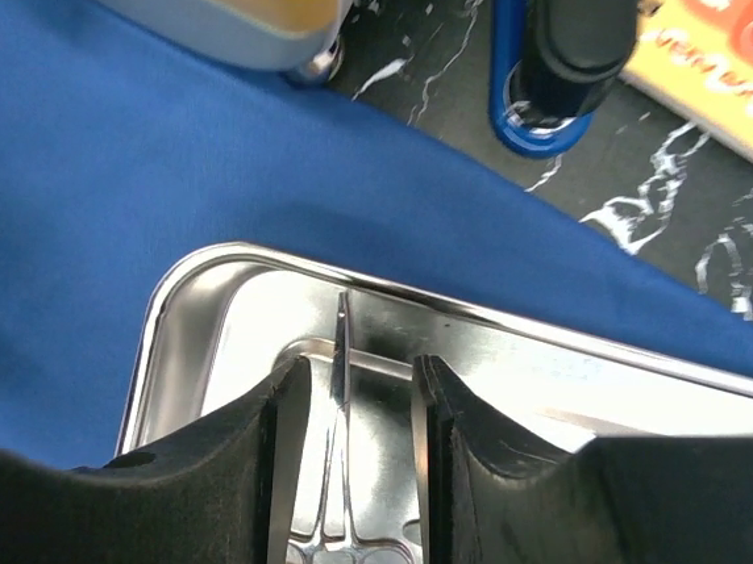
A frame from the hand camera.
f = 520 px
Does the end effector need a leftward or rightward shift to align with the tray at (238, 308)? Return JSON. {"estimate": "left"}
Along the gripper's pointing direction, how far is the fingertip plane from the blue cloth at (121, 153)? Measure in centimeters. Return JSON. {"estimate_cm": 9}
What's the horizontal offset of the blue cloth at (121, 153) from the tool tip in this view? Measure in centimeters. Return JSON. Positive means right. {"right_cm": -9}
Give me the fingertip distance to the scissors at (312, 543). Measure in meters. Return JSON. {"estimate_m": 0.10}
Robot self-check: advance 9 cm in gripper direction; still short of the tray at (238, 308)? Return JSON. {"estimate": false}
